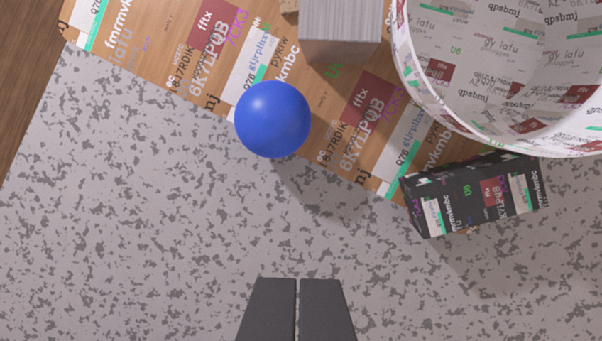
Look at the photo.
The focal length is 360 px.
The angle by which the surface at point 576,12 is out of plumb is 15°.
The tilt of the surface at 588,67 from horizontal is 78°.
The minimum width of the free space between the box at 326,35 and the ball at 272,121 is 2.5 cm.
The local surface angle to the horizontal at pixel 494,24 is 0°.
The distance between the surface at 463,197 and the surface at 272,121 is 16.5 cm.
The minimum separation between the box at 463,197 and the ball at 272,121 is 9.3 cm.
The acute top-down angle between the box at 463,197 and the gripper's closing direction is 19°.
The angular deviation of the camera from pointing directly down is 10°.
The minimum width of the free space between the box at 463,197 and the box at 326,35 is 11.0 cm.
